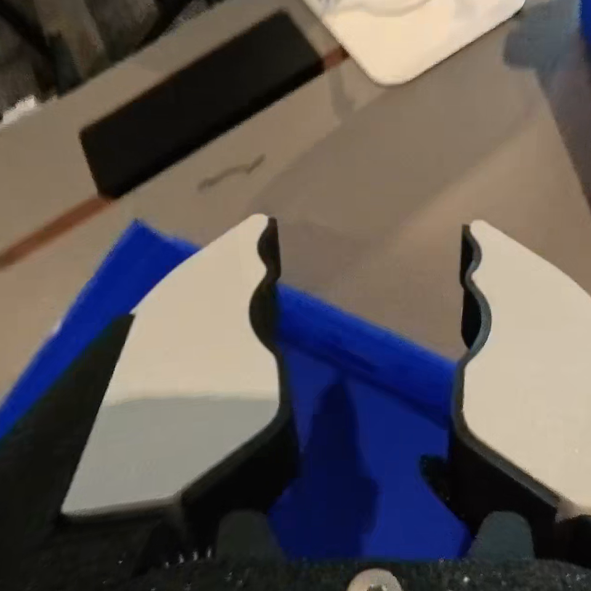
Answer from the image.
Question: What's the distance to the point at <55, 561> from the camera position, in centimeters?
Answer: 6.3 centimeters or so.

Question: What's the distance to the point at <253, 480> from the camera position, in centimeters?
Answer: 7.2 centimeters or so.

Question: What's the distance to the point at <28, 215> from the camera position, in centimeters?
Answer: 53.7 centimeters or so.

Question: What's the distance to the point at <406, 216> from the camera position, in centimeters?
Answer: 38.6 centimeters or so.

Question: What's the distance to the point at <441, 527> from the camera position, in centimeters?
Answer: 30.6 centimeters or so.

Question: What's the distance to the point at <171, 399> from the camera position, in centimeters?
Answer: 7.9 centimeters or so.

